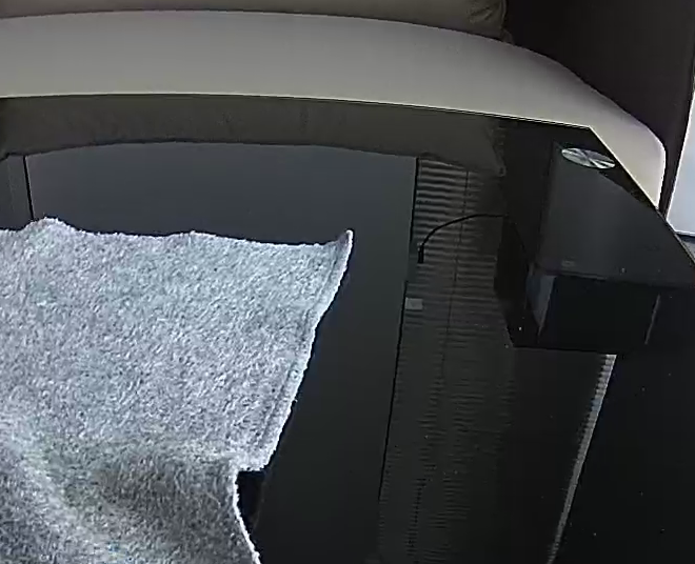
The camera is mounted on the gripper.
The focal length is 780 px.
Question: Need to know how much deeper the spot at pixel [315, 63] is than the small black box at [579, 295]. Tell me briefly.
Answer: 51.1 centimetres, approximately.

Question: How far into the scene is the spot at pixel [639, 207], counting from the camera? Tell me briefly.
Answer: 46.0 centimetres.

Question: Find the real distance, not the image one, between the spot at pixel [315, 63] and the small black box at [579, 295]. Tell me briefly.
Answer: Best guess: 58.5 centimetres.

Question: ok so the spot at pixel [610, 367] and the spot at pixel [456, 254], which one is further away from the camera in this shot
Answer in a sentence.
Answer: The spot at pixel [456, 254] is more distant.

